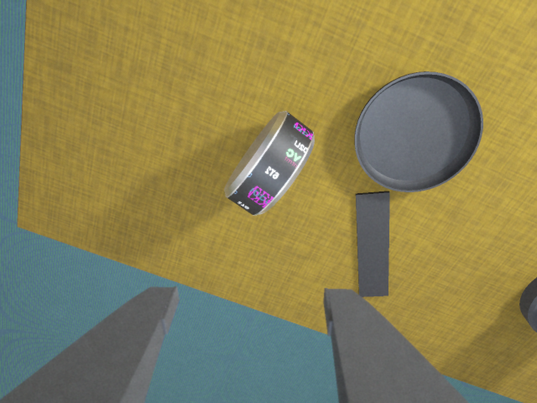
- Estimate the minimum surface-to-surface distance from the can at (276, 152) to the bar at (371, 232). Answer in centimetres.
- 7.4 cm
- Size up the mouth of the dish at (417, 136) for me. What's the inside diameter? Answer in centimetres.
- 10.1 cm
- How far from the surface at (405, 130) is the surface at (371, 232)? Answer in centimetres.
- 10.7 cm
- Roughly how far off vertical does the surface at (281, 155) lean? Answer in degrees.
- 55°
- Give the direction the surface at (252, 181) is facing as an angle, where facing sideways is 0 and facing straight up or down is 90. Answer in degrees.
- 87°
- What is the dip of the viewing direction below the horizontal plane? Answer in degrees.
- 62°
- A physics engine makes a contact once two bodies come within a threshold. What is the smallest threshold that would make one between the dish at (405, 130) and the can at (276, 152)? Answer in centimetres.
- 3.8 cm
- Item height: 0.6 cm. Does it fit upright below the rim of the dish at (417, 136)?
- Yes
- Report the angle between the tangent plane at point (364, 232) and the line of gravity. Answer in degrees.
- 90°
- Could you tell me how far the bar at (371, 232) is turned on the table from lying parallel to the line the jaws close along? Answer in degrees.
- 83°
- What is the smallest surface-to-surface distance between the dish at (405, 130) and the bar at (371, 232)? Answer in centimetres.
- 1.1 cm
